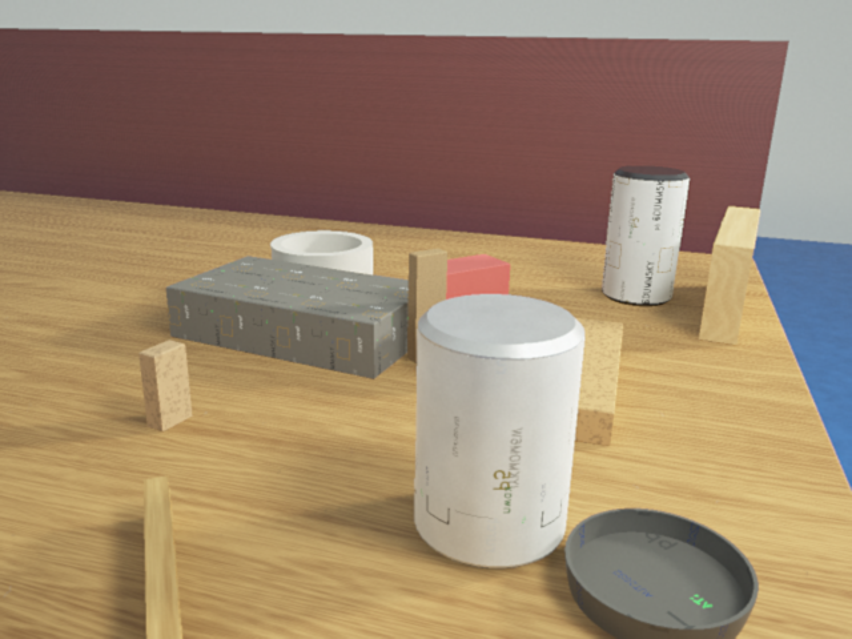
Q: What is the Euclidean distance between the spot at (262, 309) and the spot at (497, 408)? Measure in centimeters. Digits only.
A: 28.9
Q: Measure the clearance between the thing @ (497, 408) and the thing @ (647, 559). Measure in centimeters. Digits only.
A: 0.6
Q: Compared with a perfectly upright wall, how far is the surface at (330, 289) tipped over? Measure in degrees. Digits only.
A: 90
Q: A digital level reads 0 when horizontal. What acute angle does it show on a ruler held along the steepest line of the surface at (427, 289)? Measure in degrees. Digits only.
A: 90
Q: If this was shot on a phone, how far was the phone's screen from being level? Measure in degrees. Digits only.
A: 70
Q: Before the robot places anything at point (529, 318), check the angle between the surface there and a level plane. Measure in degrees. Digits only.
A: 0
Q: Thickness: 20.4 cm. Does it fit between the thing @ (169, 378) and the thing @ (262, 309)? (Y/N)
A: N
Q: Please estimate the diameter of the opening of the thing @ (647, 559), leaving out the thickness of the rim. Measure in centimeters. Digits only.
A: 7.6
